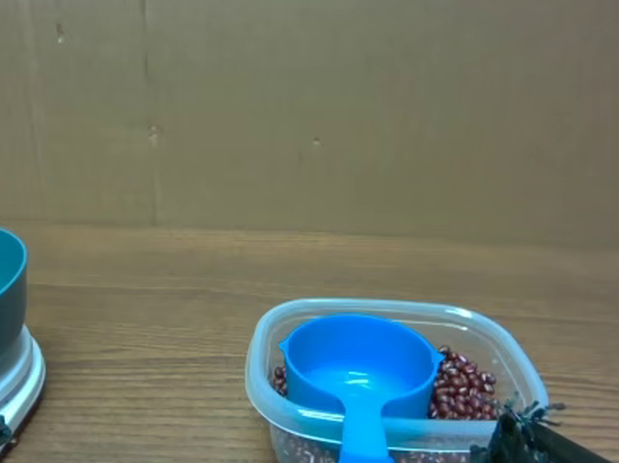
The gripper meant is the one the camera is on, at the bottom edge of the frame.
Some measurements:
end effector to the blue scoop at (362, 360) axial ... 206 mm
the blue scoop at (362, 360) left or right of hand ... Right
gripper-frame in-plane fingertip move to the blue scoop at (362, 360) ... 77 mm to the right and 134 mm down
